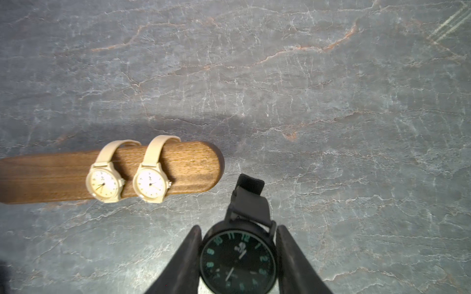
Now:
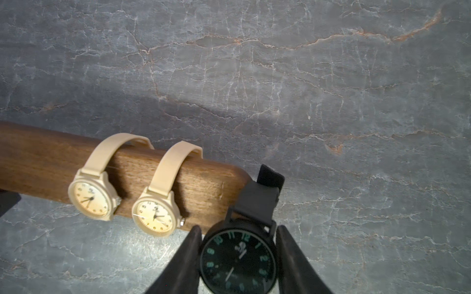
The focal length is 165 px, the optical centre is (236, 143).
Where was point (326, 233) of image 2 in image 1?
[292, 205]
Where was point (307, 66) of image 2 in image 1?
[261, 77]
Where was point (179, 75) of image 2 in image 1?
[164, 99]
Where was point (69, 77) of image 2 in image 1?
[77, 113]
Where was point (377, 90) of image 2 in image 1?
[317, 87]
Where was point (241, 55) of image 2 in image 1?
[210, 77]
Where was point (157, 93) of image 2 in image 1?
[147, 115]
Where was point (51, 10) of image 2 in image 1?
[63, 66]
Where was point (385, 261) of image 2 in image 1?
[344, 221]
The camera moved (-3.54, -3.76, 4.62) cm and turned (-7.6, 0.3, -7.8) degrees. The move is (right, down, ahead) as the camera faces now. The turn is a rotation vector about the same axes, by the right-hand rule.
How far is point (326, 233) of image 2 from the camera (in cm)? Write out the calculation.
In image 1: (292, 205)
Lens distortion: small, but non-square pixels can throw off triangulation
Depth: about 18.6 cm
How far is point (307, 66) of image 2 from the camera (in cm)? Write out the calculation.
In image 1: (261, 77)
Lens distortion: small, but non-square pixels can throw off triangulation
Depth: about 21.2 cm
